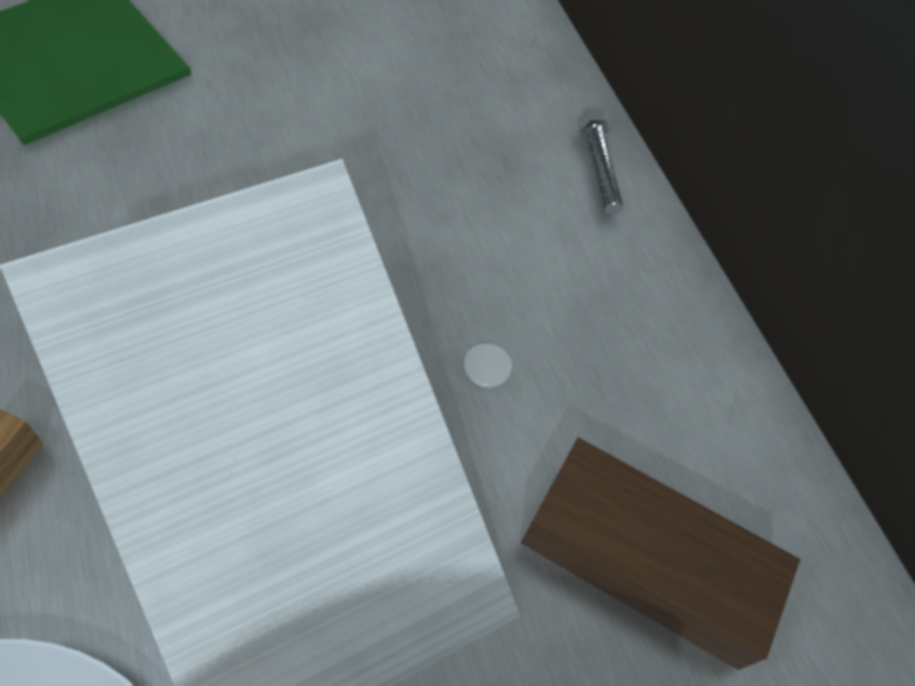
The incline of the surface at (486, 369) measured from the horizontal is 0°.
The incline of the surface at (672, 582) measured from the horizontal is 0°.
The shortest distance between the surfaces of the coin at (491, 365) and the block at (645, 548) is 4.6 cm.
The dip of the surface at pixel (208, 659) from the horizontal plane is 29°.
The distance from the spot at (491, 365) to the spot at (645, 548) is 11.2 cm.
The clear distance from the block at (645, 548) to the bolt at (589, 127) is 14.5 cm.
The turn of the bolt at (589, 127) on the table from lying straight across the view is 84°.
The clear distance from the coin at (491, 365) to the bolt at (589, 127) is 10.4 cm.
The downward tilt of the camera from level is 59°.
